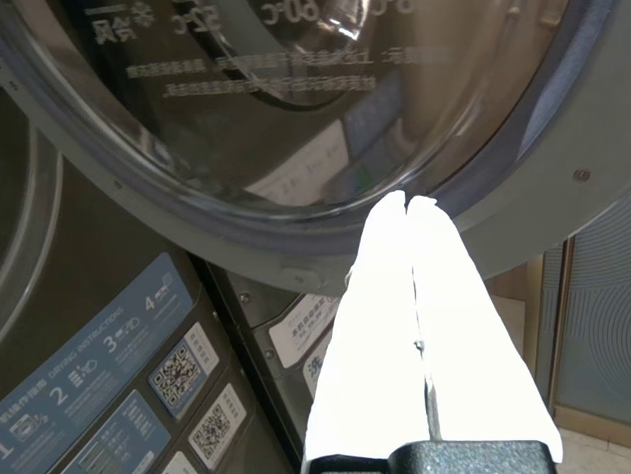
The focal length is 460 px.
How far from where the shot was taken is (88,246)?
51.6 cm

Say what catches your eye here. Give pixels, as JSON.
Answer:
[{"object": "dryer door", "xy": [307, 124]}]

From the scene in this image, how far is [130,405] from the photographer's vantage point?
570mm

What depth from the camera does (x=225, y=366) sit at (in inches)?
28.82

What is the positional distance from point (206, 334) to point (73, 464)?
0.742 ft

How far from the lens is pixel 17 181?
1.504ft

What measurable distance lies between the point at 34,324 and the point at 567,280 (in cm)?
109.1

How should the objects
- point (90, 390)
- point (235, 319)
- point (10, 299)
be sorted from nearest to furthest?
1. point (10, 299)
2. point (90, 390)
3. point (235, 319)

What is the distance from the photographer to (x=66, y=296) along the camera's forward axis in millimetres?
497

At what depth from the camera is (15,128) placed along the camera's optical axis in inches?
17.76

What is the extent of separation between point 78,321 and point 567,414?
143.5cm

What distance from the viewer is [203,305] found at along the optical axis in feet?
2.249

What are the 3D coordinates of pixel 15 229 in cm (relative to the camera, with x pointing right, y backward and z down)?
(-27.8, -46.2, -0.7)

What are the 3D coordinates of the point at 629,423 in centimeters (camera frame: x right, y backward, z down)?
(91.0, -124.7, 54.2)

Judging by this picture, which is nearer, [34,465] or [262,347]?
[34,465]

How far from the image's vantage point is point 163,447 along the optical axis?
61.9 cm

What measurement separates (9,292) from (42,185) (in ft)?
0.342

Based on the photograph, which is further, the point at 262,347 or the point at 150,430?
the point at 262,347
